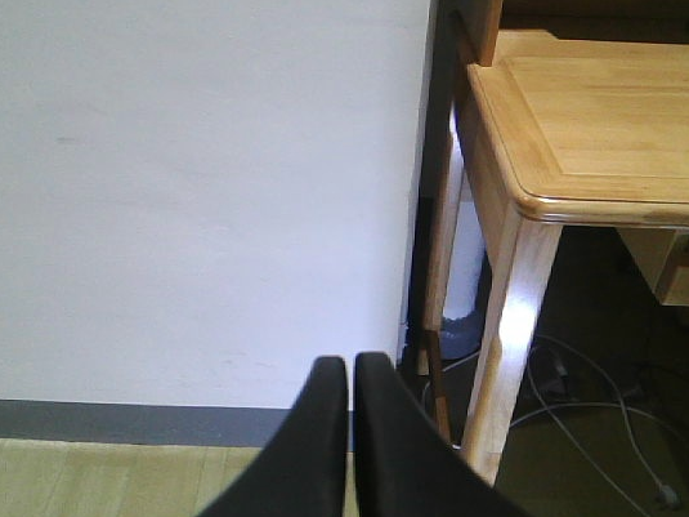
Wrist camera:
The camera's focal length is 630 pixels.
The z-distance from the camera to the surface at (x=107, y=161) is 86.4 centimeters.
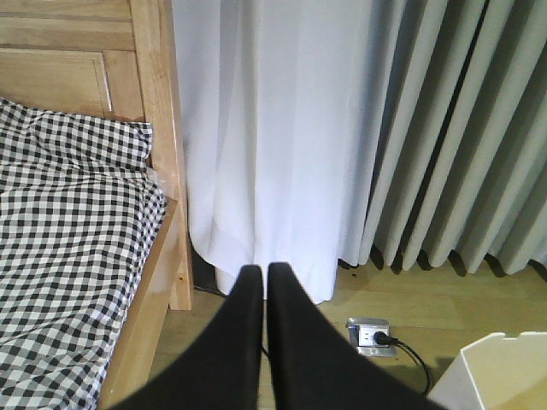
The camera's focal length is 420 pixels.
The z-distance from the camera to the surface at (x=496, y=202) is 125.7 centimeters.
